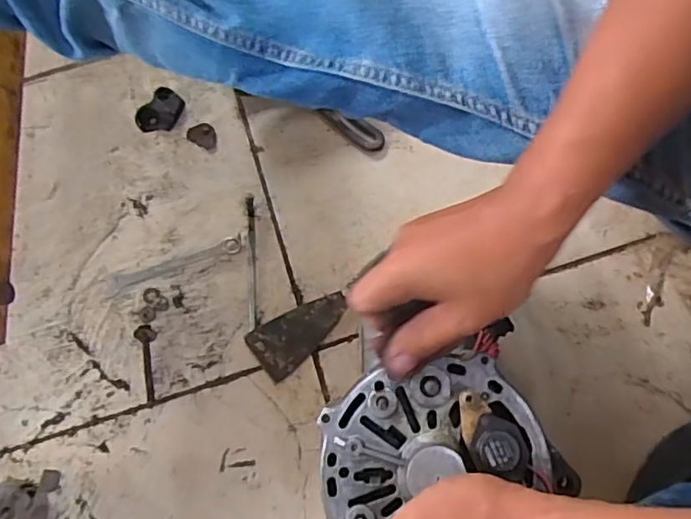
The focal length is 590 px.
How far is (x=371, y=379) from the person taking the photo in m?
0.360

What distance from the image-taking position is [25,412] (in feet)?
2.019

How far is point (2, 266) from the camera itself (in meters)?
0.532

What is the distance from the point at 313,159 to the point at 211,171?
4.42 inches

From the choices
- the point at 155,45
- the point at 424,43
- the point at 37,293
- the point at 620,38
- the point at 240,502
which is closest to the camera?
the point at 620,38

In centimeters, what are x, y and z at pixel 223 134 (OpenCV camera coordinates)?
(-13.6, -14.0, 66.8)

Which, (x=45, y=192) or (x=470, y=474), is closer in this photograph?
(x=470, y=474)

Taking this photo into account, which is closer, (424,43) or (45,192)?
(424,43)

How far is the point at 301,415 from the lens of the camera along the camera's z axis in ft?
1.952

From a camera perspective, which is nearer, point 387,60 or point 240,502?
point 387,60

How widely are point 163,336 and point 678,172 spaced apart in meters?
0.498

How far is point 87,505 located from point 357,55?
19.56 inches

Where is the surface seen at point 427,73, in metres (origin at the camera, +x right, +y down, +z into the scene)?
(0.052, -0.118, 0.370)

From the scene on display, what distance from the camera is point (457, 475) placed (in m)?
0.328

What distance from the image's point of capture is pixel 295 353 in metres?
0.604

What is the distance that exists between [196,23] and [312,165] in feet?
0.850

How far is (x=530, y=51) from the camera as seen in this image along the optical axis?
1.111 ft

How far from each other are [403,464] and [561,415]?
293mm

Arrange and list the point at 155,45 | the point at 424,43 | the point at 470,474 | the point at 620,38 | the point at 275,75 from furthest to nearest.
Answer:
the point at 155,45, the point at 275,75, the point at 424,43, the point at 470,474, the point at 620,38

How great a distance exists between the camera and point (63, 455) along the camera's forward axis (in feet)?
1.979

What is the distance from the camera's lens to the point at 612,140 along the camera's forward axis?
0.277m

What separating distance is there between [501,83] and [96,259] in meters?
0.475

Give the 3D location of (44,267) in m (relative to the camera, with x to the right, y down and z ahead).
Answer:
(-0.319, 0.008, 0.647)
